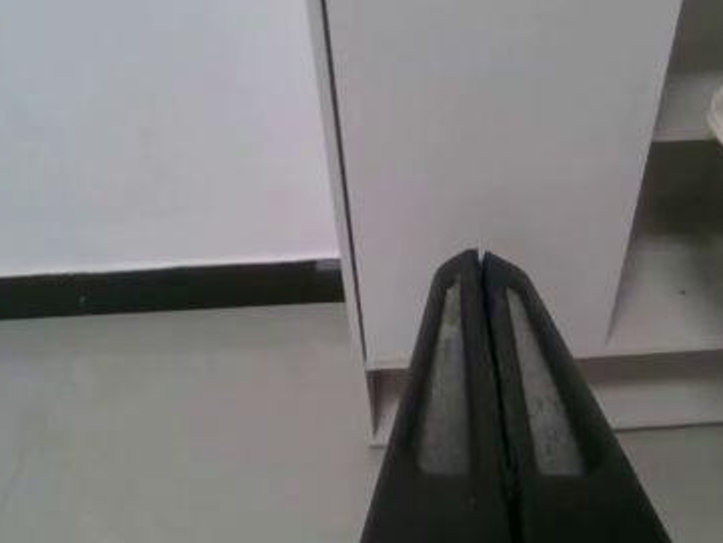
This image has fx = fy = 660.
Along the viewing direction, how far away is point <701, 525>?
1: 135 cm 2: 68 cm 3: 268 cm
2
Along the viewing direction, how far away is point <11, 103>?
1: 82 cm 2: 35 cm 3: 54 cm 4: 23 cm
1
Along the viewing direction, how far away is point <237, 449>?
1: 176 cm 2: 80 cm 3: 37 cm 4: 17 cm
2
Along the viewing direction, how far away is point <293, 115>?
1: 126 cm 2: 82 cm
2
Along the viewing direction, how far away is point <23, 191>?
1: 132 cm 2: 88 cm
2
